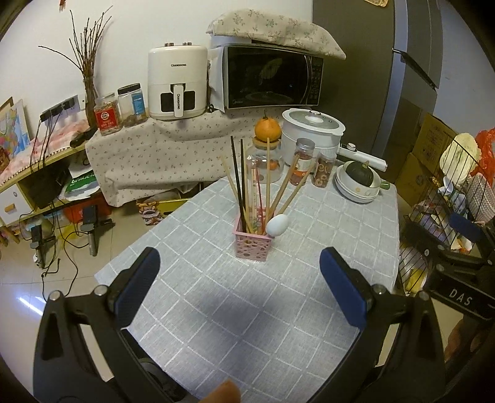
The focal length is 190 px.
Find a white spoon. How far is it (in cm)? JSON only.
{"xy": [277, 225], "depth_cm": 30.1}
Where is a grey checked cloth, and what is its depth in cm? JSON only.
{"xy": [216, 310], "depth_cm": 31.6}
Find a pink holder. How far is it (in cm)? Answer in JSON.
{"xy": [251, 245], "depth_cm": 36.7}
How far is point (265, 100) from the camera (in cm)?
67.4
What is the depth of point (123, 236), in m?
0.73
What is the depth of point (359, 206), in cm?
52.8
